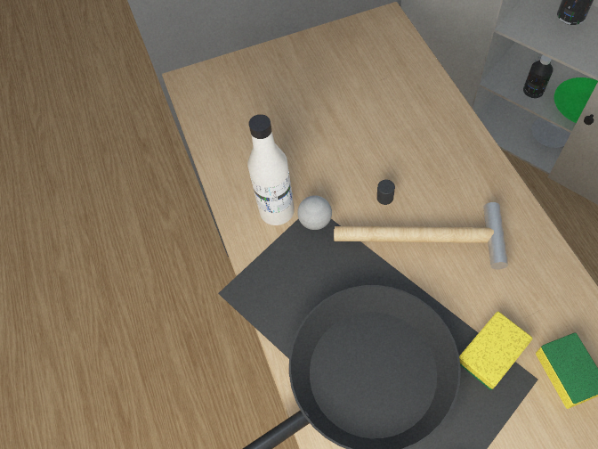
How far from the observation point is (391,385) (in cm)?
83.7

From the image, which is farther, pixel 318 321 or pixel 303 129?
pixel 303 129

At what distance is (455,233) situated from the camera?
0.928 meters

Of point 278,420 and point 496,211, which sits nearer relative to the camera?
point 496,211

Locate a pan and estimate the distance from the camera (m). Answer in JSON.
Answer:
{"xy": [370, 371], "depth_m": 0.849}

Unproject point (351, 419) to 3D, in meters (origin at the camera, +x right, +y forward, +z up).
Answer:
(0.075, 0.818, -0.273)

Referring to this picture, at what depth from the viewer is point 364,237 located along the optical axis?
0.942 metres

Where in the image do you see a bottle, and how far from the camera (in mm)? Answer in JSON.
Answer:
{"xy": [270, 174], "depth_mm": 866}

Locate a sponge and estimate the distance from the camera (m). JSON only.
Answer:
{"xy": [571, 371], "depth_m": 0.798}

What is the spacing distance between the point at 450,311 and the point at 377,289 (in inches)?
4.87

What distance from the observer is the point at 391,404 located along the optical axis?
0.824 m

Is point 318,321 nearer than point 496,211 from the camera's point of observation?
Yes

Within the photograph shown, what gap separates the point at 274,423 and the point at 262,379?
130 mm

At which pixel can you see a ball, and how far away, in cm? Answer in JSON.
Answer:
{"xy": [314, 212], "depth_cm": 93.4}

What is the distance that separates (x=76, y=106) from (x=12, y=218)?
500mm

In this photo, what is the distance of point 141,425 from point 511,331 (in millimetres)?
1162

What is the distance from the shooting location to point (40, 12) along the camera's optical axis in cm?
252.6

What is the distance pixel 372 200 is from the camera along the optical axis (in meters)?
1.002

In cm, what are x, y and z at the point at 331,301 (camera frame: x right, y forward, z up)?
(4.9, 87.1, -11.5)

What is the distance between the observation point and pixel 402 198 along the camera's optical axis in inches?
39.38

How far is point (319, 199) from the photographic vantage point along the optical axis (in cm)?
94.6
